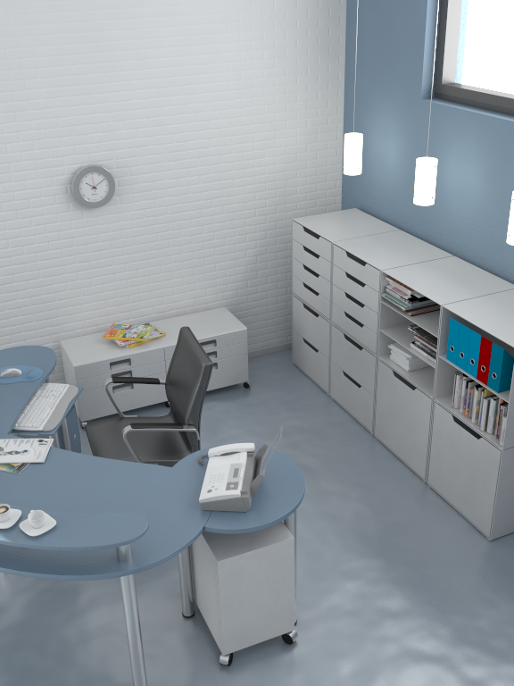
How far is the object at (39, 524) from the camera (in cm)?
301.5
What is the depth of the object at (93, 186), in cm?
513.3
